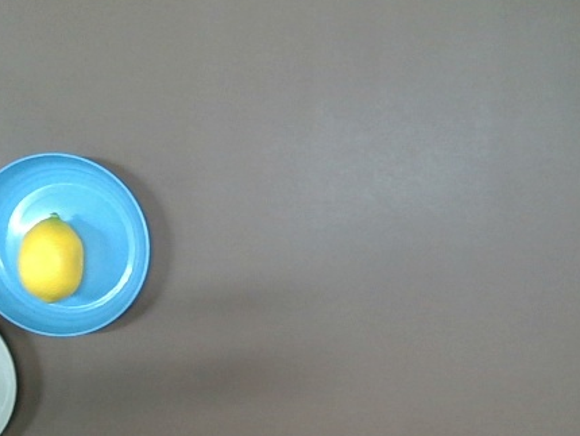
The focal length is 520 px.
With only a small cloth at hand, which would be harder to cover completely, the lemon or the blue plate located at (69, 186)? the blue plate
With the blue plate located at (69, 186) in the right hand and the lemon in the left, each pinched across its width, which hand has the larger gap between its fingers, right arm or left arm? right arm
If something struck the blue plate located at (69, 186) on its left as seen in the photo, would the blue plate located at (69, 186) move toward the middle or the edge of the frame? the middle
